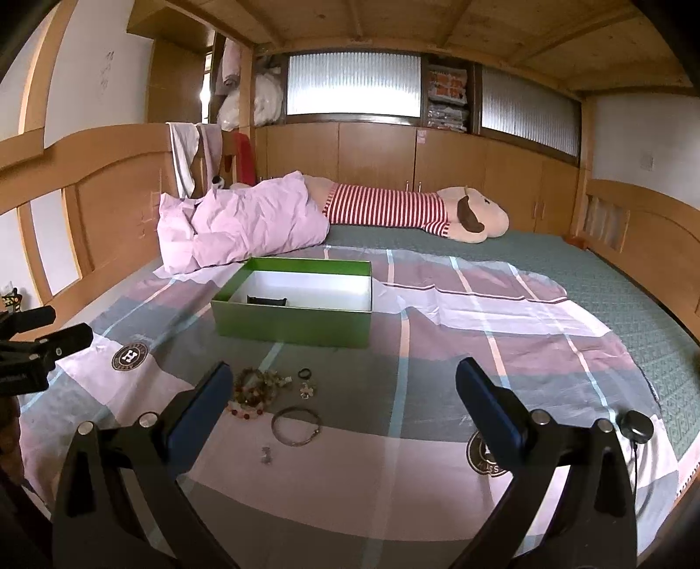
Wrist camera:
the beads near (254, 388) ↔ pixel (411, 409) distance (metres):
0.22
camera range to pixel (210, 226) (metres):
0.73
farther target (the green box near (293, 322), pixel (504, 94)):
pixel (504, 94)
